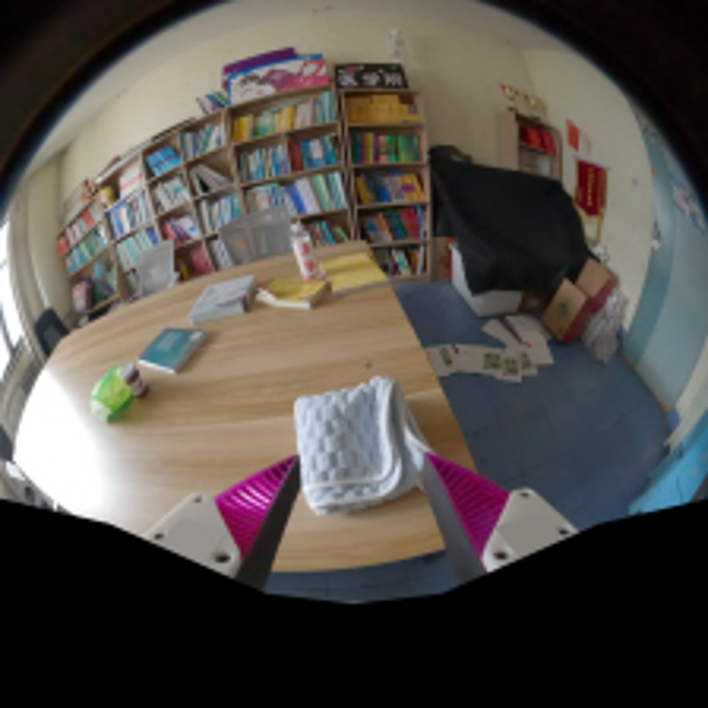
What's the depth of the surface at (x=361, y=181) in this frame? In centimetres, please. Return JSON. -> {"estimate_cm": 178.2}
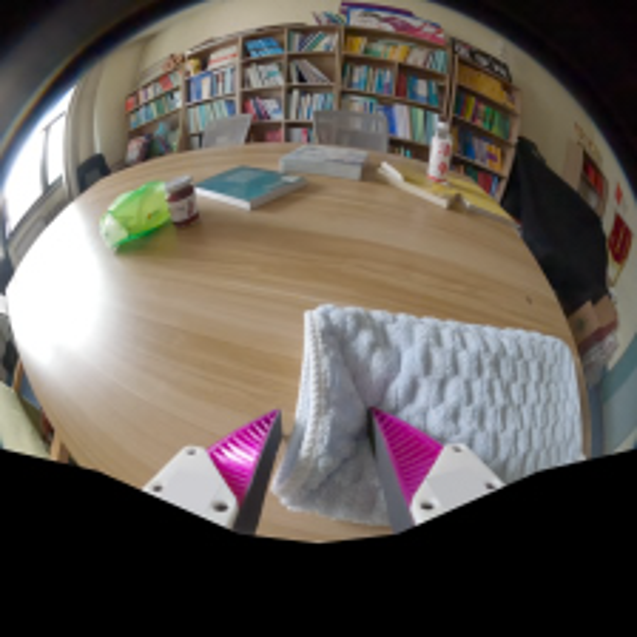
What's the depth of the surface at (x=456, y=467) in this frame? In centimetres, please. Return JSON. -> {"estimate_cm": 7.6}
